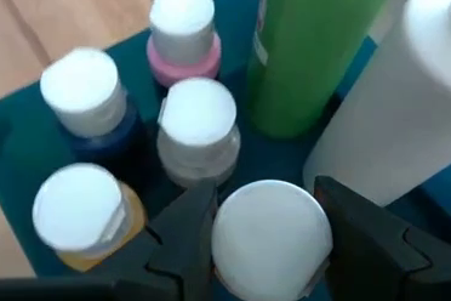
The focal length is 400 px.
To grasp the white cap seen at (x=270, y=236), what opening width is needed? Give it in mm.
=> I'd estimate 25 mm.
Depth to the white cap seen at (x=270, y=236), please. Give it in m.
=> 0.087 m or so.
